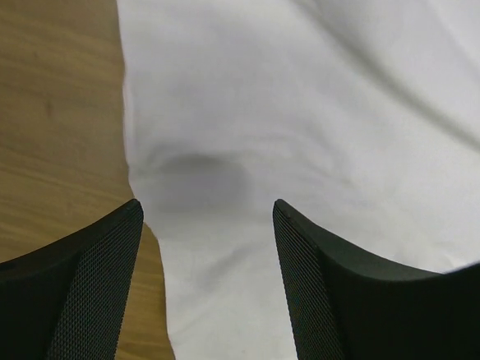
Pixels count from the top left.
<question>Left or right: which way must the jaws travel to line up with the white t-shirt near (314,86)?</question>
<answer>right</answer>
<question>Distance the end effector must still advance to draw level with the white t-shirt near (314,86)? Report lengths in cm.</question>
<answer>roughly 5.8 cm</answer>
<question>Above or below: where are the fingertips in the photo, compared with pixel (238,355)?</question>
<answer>above</answer>
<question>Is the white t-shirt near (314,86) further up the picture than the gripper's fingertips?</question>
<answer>yes</answer>
